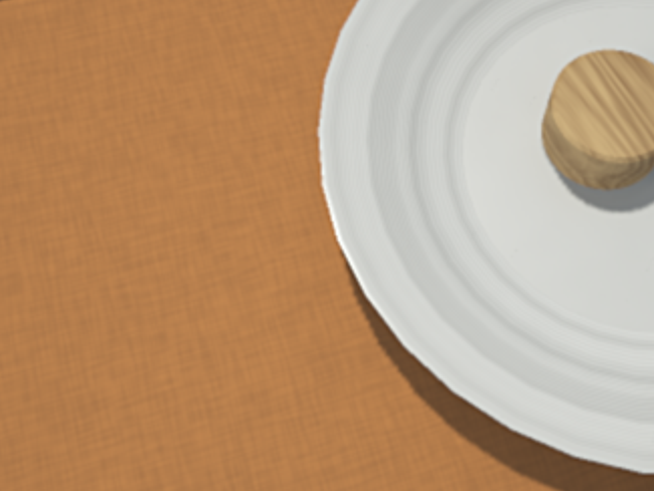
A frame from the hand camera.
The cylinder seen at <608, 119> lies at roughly 26.2 cm from the camera.
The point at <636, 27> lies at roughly 30.3 cm from the camera.
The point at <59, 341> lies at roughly 27.9 cm from the camera.
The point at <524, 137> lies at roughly 28.8 cm from the camera.
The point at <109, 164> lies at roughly 30.4 cm from the camera.
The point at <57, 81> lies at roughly 32.0 cm from the camera.
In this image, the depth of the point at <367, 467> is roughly 25.1 cm.
